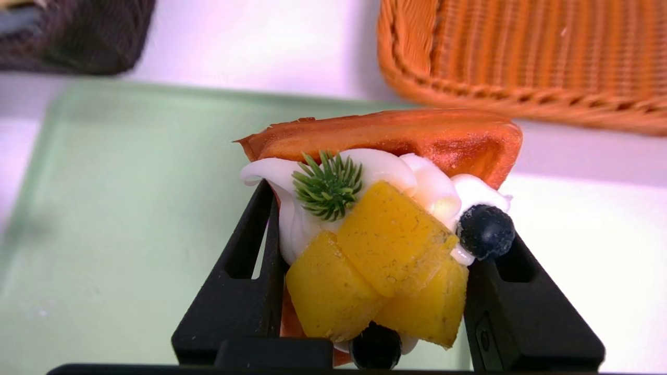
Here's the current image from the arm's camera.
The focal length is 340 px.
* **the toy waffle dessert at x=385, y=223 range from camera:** 3.1 in
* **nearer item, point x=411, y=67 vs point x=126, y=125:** point x=411, y=67
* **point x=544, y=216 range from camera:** 9.8 in
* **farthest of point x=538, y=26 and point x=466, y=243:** point x=538, y=26
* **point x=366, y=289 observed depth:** 3.1 in
